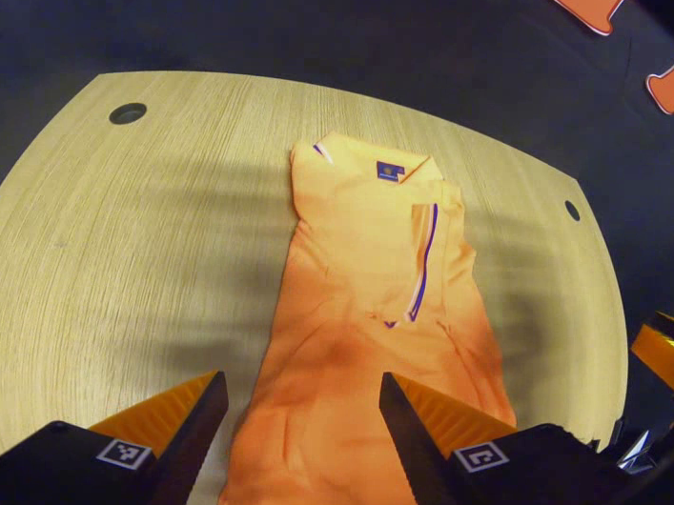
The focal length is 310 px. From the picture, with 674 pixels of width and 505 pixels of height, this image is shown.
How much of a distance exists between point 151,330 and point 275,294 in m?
0.119

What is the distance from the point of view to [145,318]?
0.223 m

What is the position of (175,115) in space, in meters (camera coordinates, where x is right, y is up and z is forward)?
(-0.227, 0.229, 0.356)

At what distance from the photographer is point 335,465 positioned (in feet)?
0.665

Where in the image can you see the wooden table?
(105, 268)

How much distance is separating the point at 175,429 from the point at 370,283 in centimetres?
23.0

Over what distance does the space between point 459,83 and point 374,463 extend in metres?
0.584

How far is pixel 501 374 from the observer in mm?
280

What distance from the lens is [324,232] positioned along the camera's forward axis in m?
0.304

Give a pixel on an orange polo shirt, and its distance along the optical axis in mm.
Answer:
[360,325], 271 mm

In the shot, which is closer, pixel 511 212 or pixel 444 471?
pixel 444 471

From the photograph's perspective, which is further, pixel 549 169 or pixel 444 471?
pixel 549 169

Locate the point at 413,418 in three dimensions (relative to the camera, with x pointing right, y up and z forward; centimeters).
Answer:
(3.3, -7.5, 10.3)

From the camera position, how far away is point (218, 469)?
7.03 inches

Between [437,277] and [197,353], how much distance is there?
0.820 feet

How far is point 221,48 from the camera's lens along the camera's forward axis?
0.349 meters

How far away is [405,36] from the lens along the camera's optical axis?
1.039 ft

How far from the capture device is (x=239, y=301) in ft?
0.841
